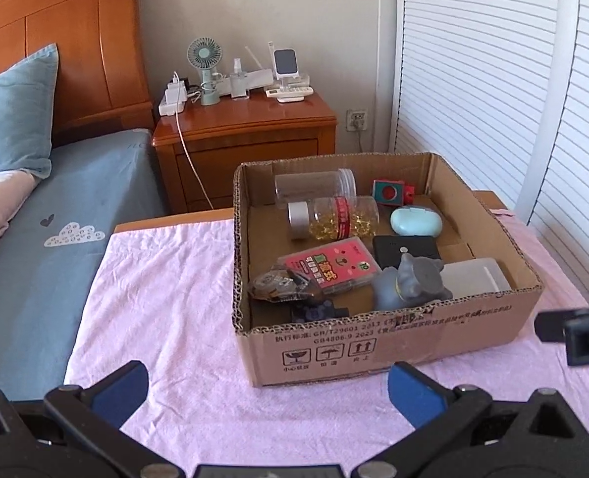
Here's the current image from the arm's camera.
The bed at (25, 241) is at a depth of 0.59 meters.
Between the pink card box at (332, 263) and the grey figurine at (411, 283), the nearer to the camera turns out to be the grey figurine.
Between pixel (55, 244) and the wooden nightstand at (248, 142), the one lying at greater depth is the wooden nightstand at (248, 142).
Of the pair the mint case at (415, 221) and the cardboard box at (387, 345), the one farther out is the mint case.
